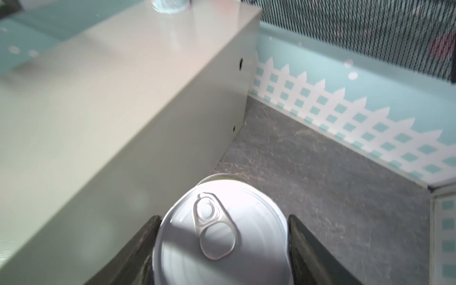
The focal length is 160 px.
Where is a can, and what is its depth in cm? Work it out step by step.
Pixel: (222, 240)
Edges: (159, 229), (287, 229)
Span in pixels = 287 - 159 = 128 px
Physical span ≈ 7.1 cm
Depth = focal length · physical span / span in pixels = 160 · 7.1 / 128 = 8.9 cm
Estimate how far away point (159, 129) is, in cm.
18.7
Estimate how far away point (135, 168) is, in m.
0.18
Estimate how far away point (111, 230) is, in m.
0.19
